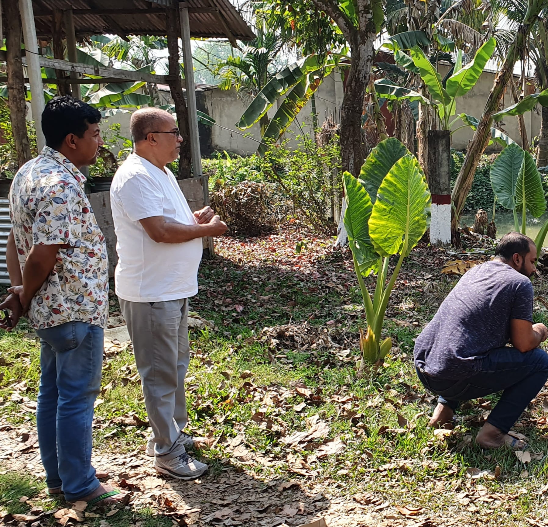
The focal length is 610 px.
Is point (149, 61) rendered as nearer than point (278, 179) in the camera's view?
No

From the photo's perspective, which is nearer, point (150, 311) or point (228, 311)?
point (150, 311)

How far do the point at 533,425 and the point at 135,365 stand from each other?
10.9ft

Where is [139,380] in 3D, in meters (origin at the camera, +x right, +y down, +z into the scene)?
(-1.14, 1.00, 5.20)

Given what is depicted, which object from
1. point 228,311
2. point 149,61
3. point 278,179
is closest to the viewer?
point 228,311

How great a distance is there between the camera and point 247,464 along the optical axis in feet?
13.0

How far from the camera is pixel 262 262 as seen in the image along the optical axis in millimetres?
10803

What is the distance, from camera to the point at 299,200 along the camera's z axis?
13.1 m

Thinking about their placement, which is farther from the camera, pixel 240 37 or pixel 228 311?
pixel 240 37

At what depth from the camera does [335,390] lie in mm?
4997

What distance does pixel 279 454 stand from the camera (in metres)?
4.09

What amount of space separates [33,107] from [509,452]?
6226 millimetres

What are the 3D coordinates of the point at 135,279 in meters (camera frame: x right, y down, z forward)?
(-0.81, 0.09, 3.56)

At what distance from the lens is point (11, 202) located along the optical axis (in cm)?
324

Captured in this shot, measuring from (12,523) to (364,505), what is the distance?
1.94 meters

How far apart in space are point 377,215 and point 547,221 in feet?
15.9

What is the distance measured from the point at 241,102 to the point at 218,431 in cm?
2471

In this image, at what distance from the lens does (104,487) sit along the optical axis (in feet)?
11.5

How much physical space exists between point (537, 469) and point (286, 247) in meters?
8.92

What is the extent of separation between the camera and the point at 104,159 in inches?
485

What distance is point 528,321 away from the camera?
3.87 metres

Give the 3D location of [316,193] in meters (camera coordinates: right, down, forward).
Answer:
(0.89, -1.49, 13.05)

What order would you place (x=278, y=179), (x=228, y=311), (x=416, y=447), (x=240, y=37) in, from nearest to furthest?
(x=416, y=447)
(x=228, y=311)
(x=240, y=37)
(x=278, y=179)
